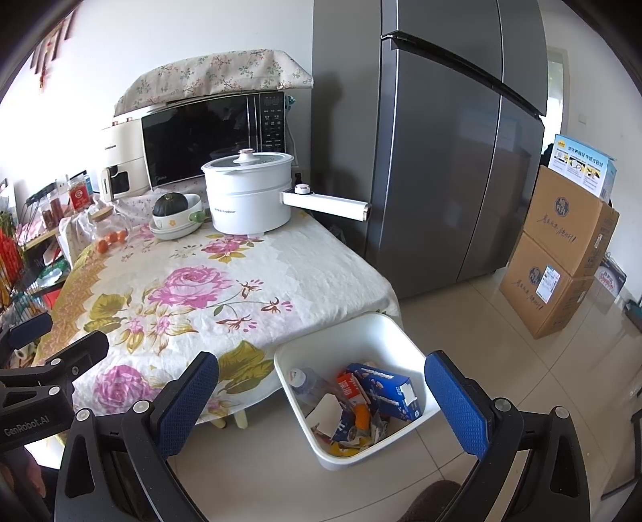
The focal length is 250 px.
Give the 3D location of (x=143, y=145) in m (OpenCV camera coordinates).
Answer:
(-0.528, -0.406, 0.501)

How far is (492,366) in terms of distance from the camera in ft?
2.046

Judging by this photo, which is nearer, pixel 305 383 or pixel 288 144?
pixel 305 383

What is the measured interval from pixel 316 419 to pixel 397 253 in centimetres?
47.6

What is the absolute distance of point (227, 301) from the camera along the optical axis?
1.304 feet

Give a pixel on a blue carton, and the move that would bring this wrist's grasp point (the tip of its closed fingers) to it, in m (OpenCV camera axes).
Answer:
(385, 390), offset (0.106, 0.146, 0.253)

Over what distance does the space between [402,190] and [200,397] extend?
588 mm

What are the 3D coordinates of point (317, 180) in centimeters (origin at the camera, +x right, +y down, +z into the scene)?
(-2.4, -43.1, 97.8)

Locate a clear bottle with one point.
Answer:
(305, 382)

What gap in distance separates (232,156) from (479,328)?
0.974m

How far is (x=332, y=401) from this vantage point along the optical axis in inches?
15.40

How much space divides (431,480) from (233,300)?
58.1 centimetres

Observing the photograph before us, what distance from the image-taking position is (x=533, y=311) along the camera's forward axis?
0.710m

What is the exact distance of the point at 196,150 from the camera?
1.948ft

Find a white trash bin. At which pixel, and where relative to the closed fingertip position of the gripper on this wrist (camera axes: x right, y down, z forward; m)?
(405, 345), offset (0.143, 0.073, 0.273)

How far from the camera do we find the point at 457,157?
53.8cm

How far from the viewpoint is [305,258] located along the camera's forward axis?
1.659 ft

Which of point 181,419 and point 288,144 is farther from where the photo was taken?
point 288,144

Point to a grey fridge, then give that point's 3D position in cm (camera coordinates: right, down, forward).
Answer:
[450,141], at (32.8, -36.5, 50.1)

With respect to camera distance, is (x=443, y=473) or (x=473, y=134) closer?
(x=443, y=473)

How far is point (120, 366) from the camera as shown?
26.7 centimetres
